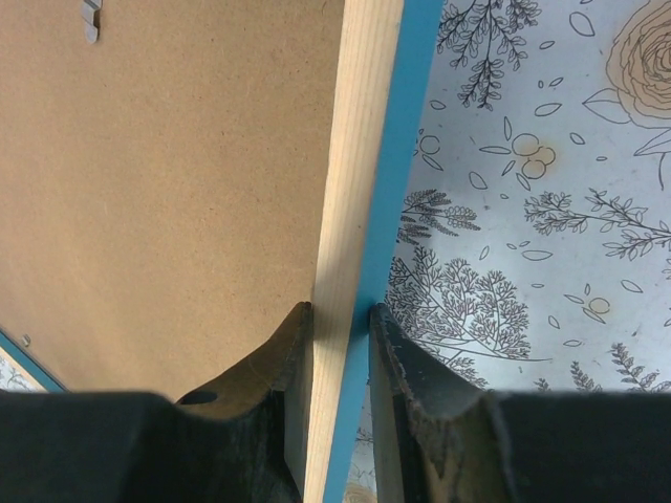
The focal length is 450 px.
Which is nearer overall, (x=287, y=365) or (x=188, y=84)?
(x=287, y=365)

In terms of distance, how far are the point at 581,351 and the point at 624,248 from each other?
0.050 metres

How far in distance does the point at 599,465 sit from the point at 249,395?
0.056m

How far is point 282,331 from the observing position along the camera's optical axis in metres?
0.114

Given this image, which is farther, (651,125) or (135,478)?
(651,125)

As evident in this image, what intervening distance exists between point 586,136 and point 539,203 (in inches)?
1.15

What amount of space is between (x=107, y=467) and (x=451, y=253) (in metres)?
0.182

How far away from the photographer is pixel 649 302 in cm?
17.0

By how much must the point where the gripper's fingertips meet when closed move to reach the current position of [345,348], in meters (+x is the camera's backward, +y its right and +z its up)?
(0.005, 0.001, -0.011)

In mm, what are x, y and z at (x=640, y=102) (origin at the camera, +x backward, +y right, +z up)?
(-147, 100, 49)

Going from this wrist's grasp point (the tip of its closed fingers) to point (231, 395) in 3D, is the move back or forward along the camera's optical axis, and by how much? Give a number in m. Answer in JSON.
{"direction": "back", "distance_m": 0.074}

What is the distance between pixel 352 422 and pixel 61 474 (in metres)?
0.149

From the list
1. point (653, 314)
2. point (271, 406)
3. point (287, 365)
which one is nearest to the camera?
point (271, 406)

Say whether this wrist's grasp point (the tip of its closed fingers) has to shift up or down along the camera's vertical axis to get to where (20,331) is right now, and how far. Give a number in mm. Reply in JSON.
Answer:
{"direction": "down", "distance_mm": 54}

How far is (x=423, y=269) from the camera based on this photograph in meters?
0.210

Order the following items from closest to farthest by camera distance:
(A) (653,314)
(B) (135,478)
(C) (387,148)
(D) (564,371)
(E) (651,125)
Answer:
(B) (135,478)
(C) (387,148)
(E) (651,125)
(A) (653,314)
(D) (564,371)

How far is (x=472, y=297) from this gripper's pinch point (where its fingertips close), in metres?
0.082

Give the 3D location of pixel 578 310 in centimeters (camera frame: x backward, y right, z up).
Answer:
(-18.4, 10.0, -2.5)

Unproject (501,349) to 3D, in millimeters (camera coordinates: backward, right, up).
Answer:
(-208, 77, -46)

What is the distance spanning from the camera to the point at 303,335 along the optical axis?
11.1cm

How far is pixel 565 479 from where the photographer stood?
30mm

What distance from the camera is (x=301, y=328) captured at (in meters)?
0.117

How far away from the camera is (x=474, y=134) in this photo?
0.175 meters

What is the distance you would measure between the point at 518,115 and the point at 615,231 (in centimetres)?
5.6

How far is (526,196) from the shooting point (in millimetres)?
175

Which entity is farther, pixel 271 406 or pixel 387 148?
pixel 387 148

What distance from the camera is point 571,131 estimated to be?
0.523 feet
